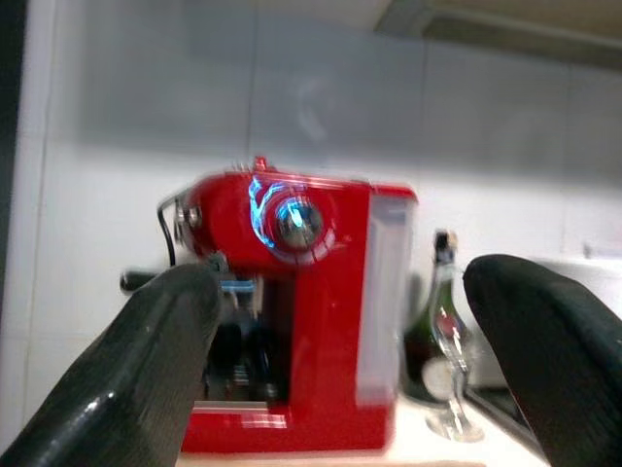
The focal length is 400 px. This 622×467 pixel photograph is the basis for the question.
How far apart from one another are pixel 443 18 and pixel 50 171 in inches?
23.00

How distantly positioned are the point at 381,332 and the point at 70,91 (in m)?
0.51

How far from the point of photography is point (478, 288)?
0.316 feet

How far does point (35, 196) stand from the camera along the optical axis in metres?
0.52

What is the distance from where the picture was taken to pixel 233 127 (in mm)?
574

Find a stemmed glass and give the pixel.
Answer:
(453, 347)

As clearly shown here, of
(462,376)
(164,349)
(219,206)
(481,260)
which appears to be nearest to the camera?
(164,349)

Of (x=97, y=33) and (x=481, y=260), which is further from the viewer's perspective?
(x=97, y=33)

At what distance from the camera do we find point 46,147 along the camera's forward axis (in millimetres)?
519

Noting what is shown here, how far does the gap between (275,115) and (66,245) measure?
1.125 ft

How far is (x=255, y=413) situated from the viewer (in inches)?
14.97

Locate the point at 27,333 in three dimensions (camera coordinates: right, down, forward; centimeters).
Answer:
(-38.5, 13.3, 52.2)

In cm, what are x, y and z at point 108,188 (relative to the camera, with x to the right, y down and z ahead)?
(-28.5, -6.2, 53.8)

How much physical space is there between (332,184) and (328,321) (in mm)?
134

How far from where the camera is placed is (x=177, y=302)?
74 millimetres

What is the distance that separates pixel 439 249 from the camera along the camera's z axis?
54.5 centimetres

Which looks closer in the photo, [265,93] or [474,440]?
[474,440]

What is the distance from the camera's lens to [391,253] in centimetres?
40.5
